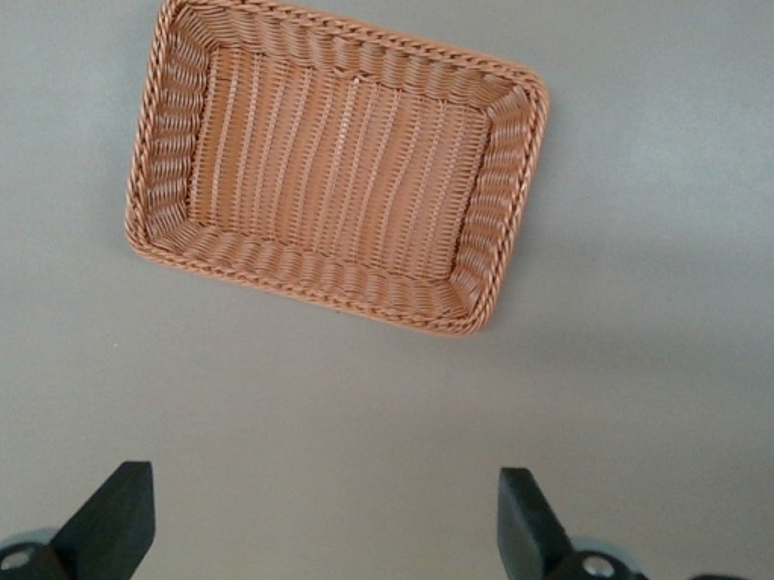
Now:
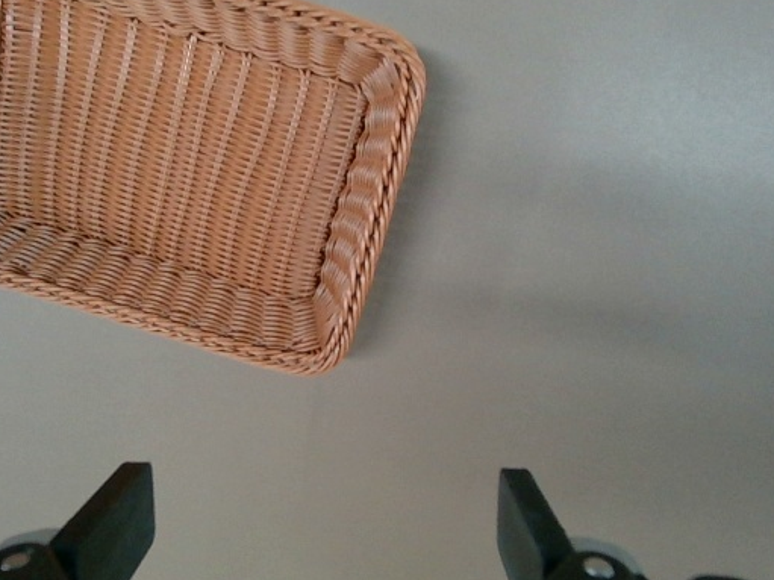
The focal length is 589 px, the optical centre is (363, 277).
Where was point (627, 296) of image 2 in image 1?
[700, 265]
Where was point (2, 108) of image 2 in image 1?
[202, 140]
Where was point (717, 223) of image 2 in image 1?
[767, 203]
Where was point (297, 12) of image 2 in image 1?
[452, 56]
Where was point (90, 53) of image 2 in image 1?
[274, 94]
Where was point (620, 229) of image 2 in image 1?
[691, 211]
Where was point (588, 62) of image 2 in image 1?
[659, 84]
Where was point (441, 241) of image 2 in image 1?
[550, 228]
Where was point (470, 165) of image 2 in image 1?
[571, 167]
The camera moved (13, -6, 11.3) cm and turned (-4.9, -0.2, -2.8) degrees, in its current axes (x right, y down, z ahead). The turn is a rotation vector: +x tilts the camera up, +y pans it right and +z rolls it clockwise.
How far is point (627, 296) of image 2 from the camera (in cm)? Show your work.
Same point in image 1: (700, 265)
Lens distortion: small
Without the rotation = (700, 265) rotated by (4.9, 0.2, 2.8) degrees = (706, 231)
Shift in x = 706 - 627 = 79 px
Pixels from centre = 706 - 363 = 343 px
Depth = (focal length * move right - pixels from centre * move ahead) / shift = (589 * 13 - 343 * 11.3) / 79 = (7657 - 3875.9) / 79 = 3781.1 / 79 = 47.9 cm
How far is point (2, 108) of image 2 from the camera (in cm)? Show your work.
Same point in image 1: (202, 140)
Lens distortion: small
Without the rotation = (202, 140) rotated by (4.9, 0.2, 2.8) degrees = (209, 78)
Shift in x = 209 - 2 = 207 px
Pixels from centre = 209 - 363 = -154 px
Depth = (focal length * move right - pixels from centre * move ahead) / shift = (589 * 13 - (-154) * 11.3) / 207 = (7657 - (-1740.2)) / 207 = 9397.2 / 207 = 45.4 cm
